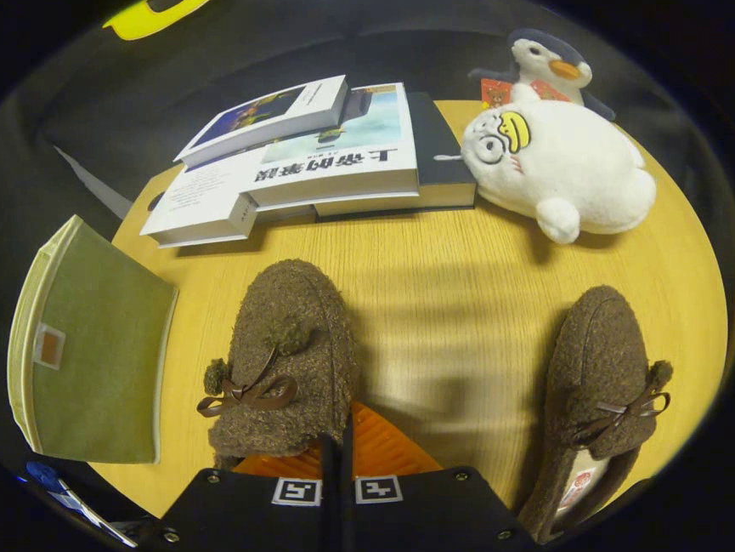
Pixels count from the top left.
the white plush toy at pixel (x=555, y=173) depth from viewpoint	16.3 centimeters.
the round pale wooden table at pixel (x=457, y=275) depth estimate	22.8 centimeters.
the surface at (x=104, y=315) depth from viewpoint	17.6 centimeters.
the surface at (x=376, y=475) vs the surface at (x=572, y=246) nearer camera	The surface at (x=376, y=475).
the surface at (x=167, y=437) depth estimate	19.8 centimeters.
